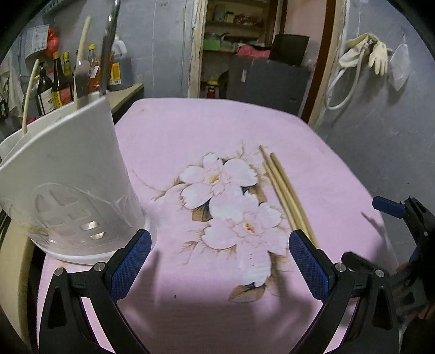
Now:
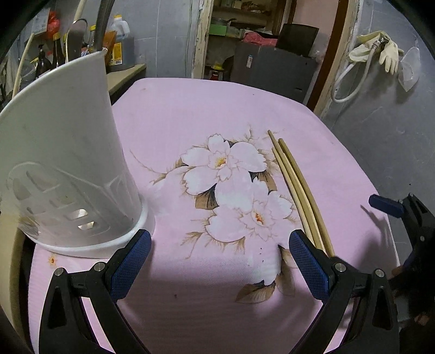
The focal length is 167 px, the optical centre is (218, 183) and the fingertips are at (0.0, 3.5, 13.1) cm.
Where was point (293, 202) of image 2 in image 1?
[283, 212]
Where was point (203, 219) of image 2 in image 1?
[199, 230]
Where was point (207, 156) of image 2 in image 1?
[201, 173]
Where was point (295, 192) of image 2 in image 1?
[285, 202]
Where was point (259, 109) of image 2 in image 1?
[251, 125]
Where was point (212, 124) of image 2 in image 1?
[206, 143]
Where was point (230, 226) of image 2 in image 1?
[223, 235]
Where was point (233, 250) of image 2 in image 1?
[226, 256]
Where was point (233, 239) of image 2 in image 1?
[225, 247]
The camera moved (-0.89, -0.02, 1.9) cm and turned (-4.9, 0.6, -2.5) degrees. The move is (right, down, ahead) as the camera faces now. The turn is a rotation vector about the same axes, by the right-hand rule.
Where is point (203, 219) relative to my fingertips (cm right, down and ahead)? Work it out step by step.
In image 1: (199, 230)
Lens distortion: small
Corrected for the turn = (199, 230) rotated by (4.9, -0.6, 2.5) degrees = (196, 214)
Parallax in x = 196 - 203 = -7 px, too small to triangulate
Estimated depth: about 13.9 cm
Right of the camera = (x - centre x) * depth / focal length = (203 - 218) * 13.9 / 167 = -1.2 cm
Down from the camera = (y - centre y) * depth / focal length = (219 - 183) * 13.9 / 167 = 3.0 cm
Offset = (right, down, depth) - fingertips = (-1.2, 3.0, 13.9) - (0.0, 3.5, 13.1) = (-1.2, -0.5, 0.8) cm
If I closed now, would that point be between the fingertips? maybe
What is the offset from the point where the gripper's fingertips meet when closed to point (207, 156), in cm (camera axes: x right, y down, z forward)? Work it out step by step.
In image 1: (201, 173)
Lens distortion: small
Corrected for the turn = (201, 173) rotated by (4.9, -0.6, 2.5) degrees = (200, 158)
Parallax in x = 200 - 207 = -7 px, too small to triangulate
Estimated depth: about 18.8 cm
Right of the camera = (x - centre x) * depth / focal length = (207 - 218) * 18.8 / 167 = -1.2 cm
Down from the camera = (y - centre y) * depth / focal length = (156 - 183) * 18.8 / 167 = -3.0 cm
Offset = (right, down, depth) - fingertips = (-1.2, -3.0, 18.8) - (0.0, 3.5, 13.1) = (-1.2, -6.5, 5.7) cm
If I closed now, would that point be between the fingertips? no
